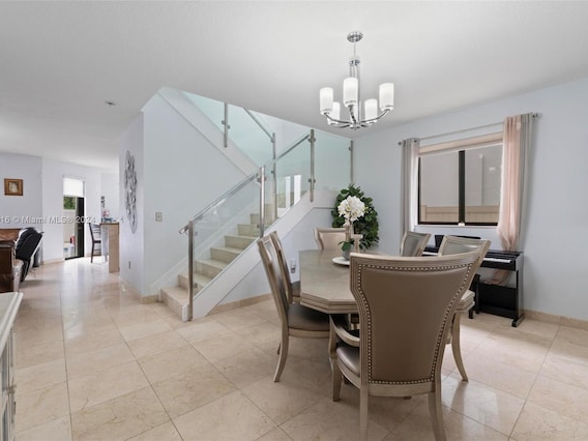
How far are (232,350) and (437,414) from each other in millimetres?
1681

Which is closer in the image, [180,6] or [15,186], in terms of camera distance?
[180,6]

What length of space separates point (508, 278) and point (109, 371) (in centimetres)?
428

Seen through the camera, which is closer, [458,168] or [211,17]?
[211,17]

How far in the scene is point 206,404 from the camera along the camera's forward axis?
1.79 metres

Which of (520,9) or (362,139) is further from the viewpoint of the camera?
(362,139)

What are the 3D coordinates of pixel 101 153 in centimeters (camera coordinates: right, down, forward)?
(-422, -147, 621)

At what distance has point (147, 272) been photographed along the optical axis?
3817mm

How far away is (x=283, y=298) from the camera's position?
2.03 m

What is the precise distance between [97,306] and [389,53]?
441 centimetres

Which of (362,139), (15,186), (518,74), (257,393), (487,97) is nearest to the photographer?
(257,393)

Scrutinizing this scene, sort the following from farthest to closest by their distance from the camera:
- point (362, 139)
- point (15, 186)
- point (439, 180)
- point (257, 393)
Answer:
point (15, 186) → point (362, 139) → point (439, 180) → point (257, 393)

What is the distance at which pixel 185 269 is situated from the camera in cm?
413

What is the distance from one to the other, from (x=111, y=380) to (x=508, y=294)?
4.04 metres

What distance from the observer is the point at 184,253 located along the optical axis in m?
4.17

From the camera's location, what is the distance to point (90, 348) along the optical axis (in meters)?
2.52

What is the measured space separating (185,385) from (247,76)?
2819 millimetres

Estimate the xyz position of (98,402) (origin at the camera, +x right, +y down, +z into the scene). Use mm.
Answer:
(-1241, 1155, 1797)

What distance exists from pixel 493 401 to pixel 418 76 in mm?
2867

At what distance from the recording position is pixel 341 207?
2687 mm

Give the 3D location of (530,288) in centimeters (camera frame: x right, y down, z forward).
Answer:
(278, 80, 332)

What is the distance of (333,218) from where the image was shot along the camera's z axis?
4953mm

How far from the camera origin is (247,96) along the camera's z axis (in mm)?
3418
